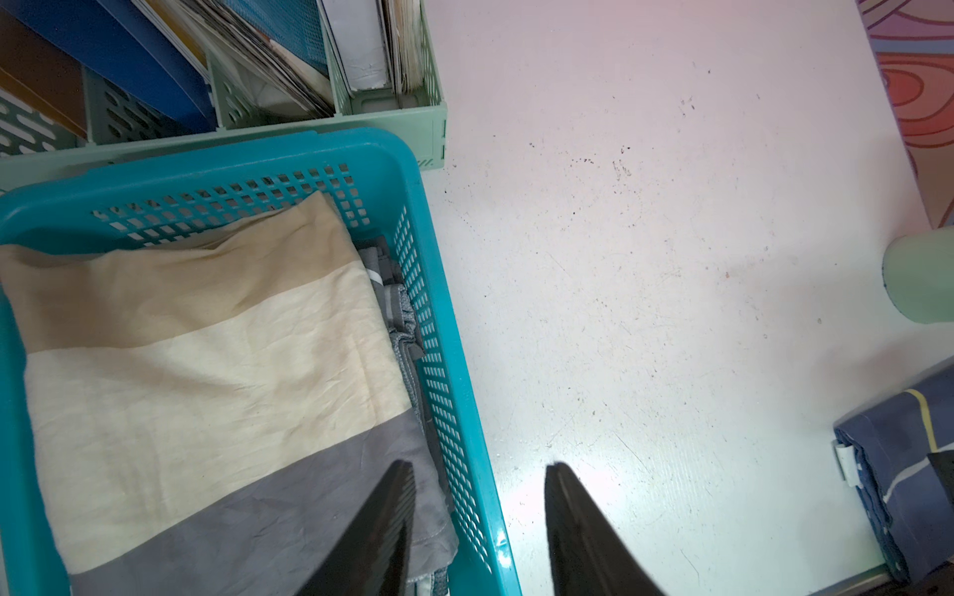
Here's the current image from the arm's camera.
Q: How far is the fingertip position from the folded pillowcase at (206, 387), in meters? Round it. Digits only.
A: 0.23
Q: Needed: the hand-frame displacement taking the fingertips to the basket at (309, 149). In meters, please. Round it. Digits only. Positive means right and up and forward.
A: [-0.11, +0.07, +0.18]
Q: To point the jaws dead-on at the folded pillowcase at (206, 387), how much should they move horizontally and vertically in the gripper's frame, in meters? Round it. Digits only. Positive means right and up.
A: [-0.18, -0.07]
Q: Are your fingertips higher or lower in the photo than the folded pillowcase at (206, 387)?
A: lower
